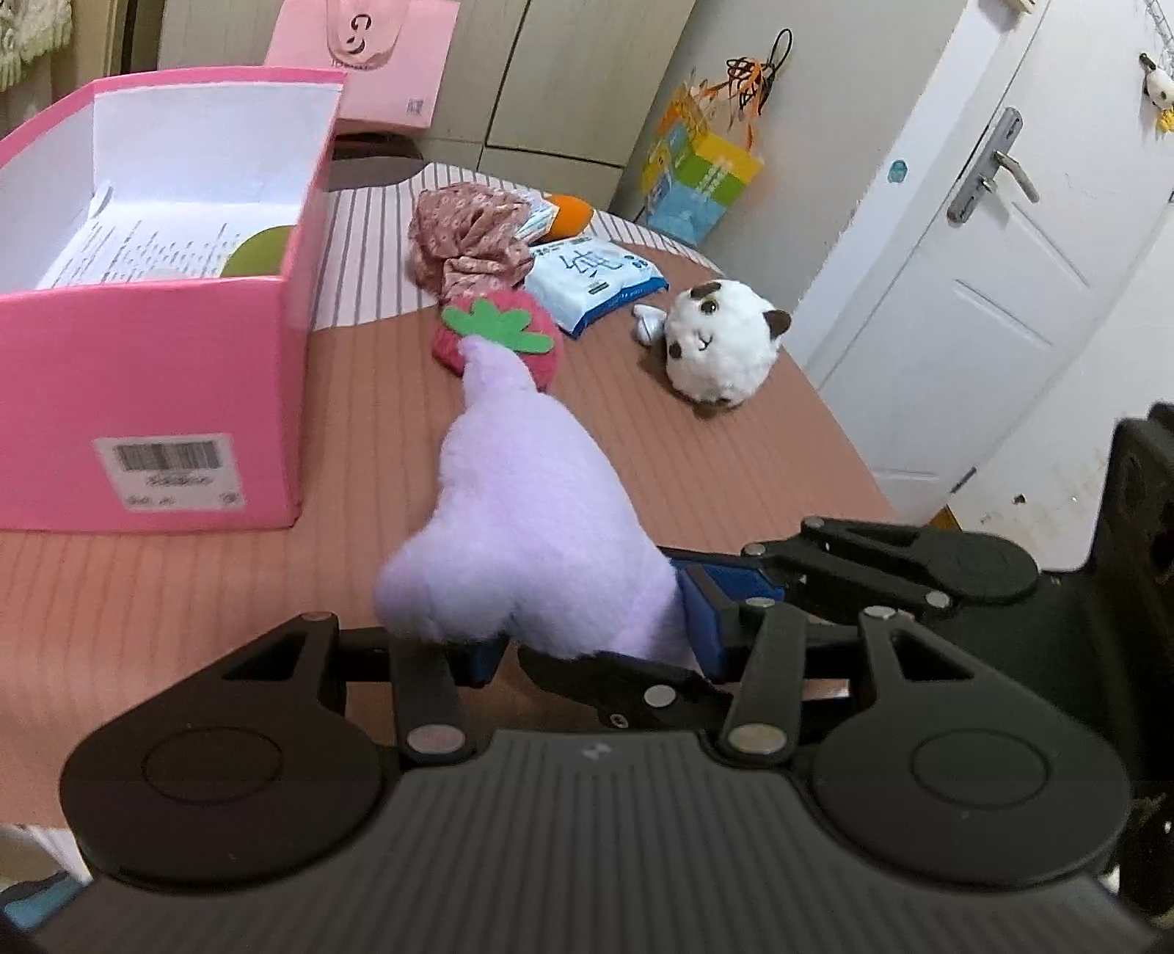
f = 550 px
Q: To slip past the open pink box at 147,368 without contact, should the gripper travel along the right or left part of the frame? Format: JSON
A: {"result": "right"}
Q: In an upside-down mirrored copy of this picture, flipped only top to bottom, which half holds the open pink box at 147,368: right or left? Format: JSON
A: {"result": "left"}
